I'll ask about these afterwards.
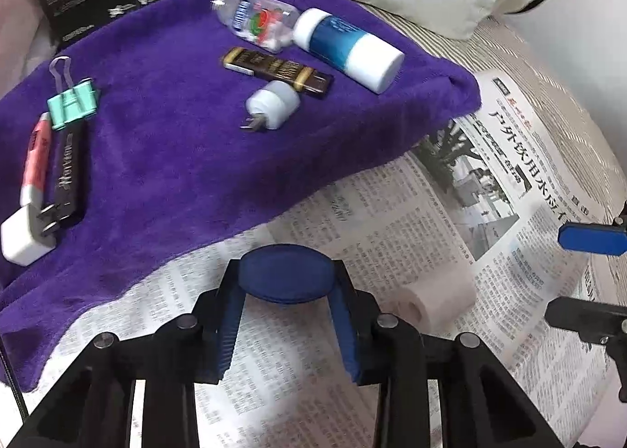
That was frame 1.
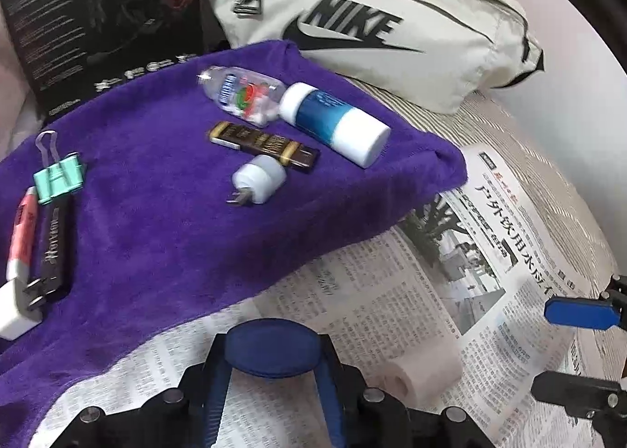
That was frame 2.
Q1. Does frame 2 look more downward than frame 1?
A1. no

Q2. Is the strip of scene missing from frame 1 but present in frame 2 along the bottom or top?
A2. top

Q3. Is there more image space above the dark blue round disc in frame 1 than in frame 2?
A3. no

